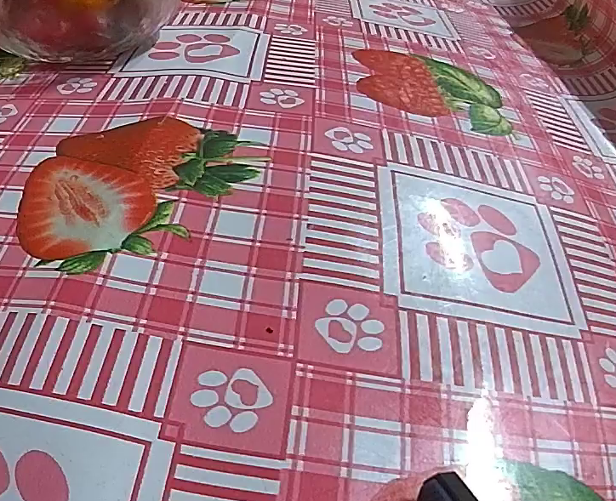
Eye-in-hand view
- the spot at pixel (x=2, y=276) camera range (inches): 5.4
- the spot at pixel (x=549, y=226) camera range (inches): 7.8
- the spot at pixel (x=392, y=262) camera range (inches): 6.5
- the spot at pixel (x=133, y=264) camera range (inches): 5.8
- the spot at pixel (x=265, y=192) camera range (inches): 7.1
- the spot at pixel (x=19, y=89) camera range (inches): 8.6
